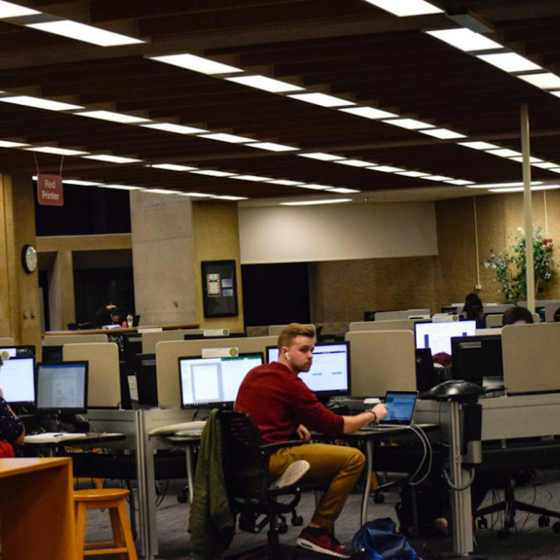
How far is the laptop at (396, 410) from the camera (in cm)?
661.3
